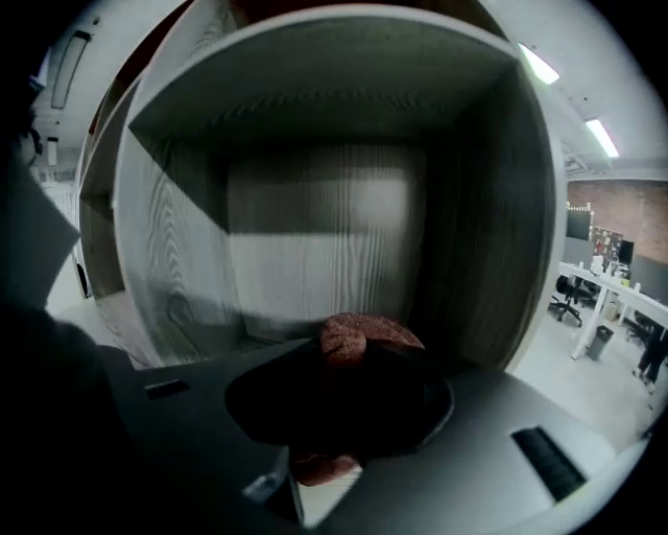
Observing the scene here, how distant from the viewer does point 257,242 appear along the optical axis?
0.607 feet

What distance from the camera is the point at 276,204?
0.17 m

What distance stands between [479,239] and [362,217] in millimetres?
113

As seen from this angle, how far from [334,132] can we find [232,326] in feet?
0.88

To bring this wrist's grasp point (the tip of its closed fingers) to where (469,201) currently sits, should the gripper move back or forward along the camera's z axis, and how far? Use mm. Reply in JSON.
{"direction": "back", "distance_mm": 19}

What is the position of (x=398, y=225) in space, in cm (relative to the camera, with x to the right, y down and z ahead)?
(6.6, -4.5, 16.3)

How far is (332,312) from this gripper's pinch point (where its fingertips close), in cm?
9.5

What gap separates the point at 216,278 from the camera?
0.17 meters

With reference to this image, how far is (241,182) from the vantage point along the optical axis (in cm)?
16.4

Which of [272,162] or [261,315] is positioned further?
[261,315]

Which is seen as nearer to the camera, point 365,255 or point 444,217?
point 444,217

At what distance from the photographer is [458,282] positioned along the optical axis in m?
0.10

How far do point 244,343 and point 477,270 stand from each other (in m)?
0.29

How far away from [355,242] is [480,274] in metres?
0.12

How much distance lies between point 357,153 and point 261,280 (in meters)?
0.19

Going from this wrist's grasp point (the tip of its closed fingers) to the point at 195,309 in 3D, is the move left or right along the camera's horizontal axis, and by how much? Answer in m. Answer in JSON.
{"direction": "left", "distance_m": 0.148}

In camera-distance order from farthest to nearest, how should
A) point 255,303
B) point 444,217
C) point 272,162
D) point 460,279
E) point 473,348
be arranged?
1. point 255,303
2. point 272,162
3. point 444,217
4. point 460,279
5. point 473,348

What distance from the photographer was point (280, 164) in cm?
15.6

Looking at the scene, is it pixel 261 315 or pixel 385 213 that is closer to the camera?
pixel 385 213

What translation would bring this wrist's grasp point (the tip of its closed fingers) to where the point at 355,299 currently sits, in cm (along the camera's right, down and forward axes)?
(2.9, -1.1, 8.6)

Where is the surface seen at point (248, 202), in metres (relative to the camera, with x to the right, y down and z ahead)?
(-0.109, -0.078, 0.171)

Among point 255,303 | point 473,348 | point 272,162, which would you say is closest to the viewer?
point 473,348

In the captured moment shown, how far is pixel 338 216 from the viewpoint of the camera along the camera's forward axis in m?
0.17

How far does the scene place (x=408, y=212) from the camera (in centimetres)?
15.7

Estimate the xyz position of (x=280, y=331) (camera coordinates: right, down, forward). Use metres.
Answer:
(-0.085, 0.098, 0.218)

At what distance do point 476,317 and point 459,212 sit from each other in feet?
0.25

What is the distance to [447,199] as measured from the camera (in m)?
0.12
